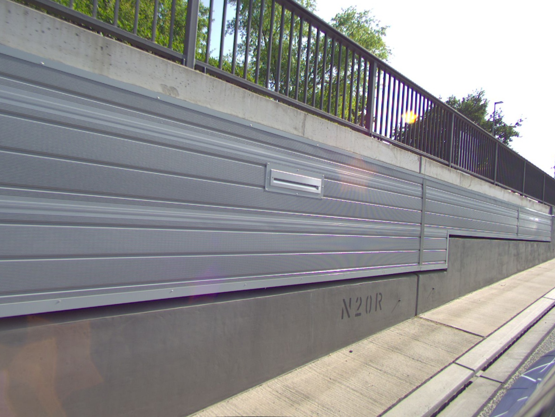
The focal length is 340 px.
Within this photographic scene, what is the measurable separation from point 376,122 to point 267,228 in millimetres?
2169

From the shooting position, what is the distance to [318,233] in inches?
127

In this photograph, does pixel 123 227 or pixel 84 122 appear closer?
pixel 84 122

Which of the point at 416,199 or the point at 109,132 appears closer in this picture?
the point at 109,132

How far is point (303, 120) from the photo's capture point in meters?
3.13

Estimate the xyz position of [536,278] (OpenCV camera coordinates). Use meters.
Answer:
(5.42, 1.40, 7.62)

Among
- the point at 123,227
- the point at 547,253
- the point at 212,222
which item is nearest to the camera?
the point at 123,227

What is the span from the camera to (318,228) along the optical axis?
3248 millimetres

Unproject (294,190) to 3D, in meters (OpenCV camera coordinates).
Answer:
(0.15, -0.15, 3.03)

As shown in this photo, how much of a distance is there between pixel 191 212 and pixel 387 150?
2.74 m

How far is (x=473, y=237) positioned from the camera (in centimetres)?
613

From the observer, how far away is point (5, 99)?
1.57 meters

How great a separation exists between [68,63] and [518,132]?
48590 millimetres

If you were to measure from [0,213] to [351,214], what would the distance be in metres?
2.94

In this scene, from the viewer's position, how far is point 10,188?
1.59 m

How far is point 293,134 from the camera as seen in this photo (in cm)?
299

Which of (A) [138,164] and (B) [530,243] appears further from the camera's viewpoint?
(B) [530,243]

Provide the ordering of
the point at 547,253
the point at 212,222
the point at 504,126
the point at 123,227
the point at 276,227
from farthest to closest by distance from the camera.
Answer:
the point at 504,126 > the point at 547,253 > the point at 276,227 > the point at 212,222 > the point at 123,227

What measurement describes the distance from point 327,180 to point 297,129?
0.56 m

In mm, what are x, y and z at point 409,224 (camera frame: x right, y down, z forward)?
(1661, 192, 4472)

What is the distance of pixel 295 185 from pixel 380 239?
1533 mm

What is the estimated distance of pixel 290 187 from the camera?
9.75 ft

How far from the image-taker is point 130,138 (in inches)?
78.7
